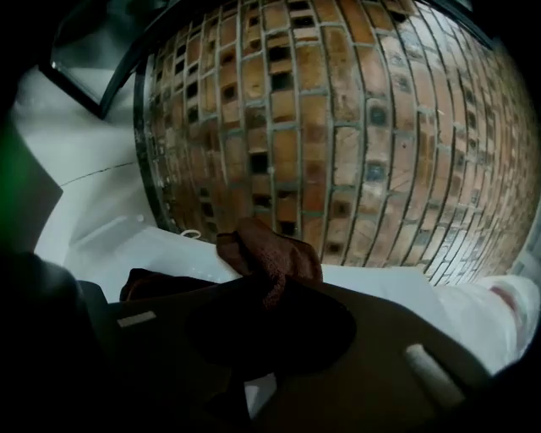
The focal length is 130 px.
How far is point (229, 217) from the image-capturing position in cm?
35.3

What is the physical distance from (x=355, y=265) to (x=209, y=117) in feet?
1.754

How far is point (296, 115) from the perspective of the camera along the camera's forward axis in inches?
8.04

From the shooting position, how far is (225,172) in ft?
0.980

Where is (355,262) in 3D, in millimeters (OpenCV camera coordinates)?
(218, 131, 291)

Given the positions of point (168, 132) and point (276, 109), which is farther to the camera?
point (168, 132)

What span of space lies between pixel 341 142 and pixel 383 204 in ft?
0.502

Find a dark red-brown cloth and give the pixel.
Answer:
(269, 251)

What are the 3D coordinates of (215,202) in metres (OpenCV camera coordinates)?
(-0.164, -0.031, 0.346)

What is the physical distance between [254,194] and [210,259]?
0.602 ft

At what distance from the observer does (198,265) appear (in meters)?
0.146

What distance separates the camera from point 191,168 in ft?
1.063

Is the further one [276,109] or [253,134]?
[253,134]

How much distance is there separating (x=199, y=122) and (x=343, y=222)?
430 mm

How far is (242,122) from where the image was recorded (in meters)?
0.236

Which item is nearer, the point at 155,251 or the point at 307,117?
the point at 155,251

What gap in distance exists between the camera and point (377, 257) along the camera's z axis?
0.265m

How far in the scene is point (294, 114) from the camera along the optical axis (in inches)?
8.04
